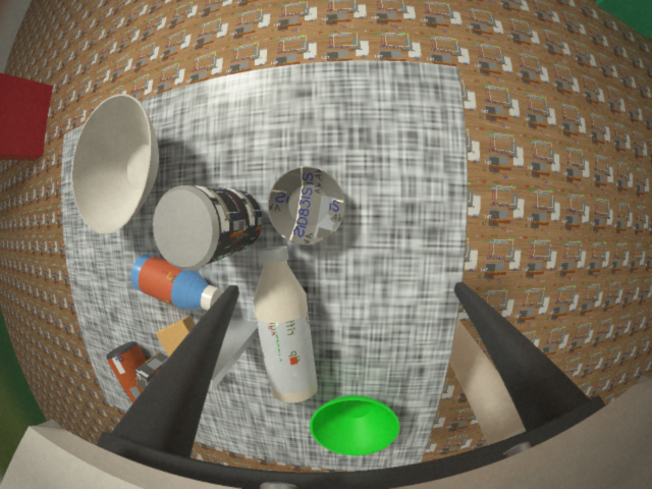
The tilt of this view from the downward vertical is 11°.
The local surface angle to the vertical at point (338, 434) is 39°.
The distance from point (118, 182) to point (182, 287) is 201 mm.
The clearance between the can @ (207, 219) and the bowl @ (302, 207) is 15 mm.
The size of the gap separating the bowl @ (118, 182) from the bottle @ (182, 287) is 50 mm.
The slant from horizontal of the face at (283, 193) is 47°.
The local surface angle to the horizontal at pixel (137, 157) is 1°.
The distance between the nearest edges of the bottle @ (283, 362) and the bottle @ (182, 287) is 51 mm.
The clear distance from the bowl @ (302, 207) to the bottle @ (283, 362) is 7 mm.
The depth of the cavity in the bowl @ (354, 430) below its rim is 44 mm.
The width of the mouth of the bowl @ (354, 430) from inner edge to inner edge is 108 mm.
